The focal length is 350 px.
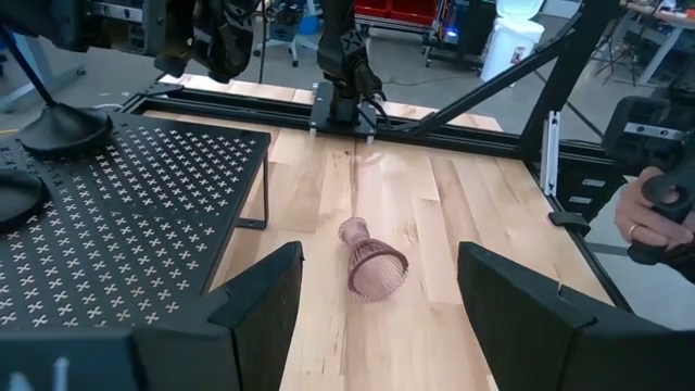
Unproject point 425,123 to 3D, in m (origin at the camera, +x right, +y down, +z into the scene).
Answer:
(0.138, -0.140, 0.651)

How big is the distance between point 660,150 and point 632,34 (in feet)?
16.682

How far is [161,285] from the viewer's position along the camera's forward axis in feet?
0.700

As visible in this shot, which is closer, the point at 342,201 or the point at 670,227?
the point at 670,227

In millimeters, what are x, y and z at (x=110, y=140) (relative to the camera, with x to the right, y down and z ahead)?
(-221, -53, 320)

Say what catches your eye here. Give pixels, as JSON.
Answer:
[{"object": "pink glass holder", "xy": [375, 266]}]

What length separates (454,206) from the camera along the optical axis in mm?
540

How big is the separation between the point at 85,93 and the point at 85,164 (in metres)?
2.610

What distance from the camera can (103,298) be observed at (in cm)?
20.0

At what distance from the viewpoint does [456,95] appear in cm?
310.7

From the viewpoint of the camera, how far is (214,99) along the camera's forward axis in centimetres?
68.1

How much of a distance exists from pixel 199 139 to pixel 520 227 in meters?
0.453

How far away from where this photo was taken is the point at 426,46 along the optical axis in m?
3.734

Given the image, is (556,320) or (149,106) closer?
(556,320)

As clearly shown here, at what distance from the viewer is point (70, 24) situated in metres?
0.257

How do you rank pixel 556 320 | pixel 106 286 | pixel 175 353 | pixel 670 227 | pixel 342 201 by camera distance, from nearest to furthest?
pixel 175 353 < pixel 556 320 < pixel 106 286 < pixel 670 227 < pixel 342 201

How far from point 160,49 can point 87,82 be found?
282.6 centimetres

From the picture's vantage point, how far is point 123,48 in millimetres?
277
